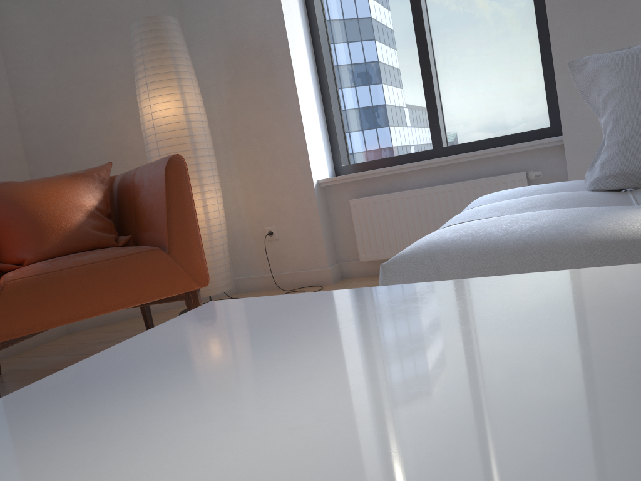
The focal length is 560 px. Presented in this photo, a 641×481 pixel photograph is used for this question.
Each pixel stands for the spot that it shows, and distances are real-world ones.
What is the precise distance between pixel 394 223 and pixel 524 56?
115 cm

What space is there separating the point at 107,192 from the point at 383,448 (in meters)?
2.43

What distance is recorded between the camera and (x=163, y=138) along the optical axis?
2.79 m

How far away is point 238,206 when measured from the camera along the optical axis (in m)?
3.36

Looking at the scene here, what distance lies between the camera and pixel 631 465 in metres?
0.24

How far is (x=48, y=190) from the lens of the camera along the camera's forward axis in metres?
2.26

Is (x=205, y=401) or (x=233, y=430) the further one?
(x=205, y=401)

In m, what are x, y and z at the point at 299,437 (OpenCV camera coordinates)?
(-0.01, 0.11, 0.32)

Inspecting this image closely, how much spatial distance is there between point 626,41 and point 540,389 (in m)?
2.61

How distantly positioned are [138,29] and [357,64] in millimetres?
1295

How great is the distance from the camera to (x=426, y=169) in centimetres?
302

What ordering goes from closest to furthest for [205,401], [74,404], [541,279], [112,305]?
1. [205,401]
2. [74,404]
3. [541,279]
4. [112,305]

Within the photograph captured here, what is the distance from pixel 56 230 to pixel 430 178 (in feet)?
6.11

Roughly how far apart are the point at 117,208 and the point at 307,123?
1.16m

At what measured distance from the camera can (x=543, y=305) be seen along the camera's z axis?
49cm

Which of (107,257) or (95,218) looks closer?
(107,257)

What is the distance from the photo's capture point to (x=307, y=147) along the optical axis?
3114 mm

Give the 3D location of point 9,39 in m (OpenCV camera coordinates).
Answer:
(-1.67, -1.08, 2.98)

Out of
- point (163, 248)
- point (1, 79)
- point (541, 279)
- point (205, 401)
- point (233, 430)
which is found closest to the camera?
point (233, 430)

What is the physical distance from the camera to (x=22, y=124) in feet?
9.89

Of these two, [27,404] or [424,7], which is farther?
[424,7]

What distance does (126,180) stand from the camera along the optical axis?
2531 millimetres

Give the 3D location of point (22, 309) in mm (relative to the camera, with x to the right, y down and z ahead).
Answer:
(-990, 228, 1843)
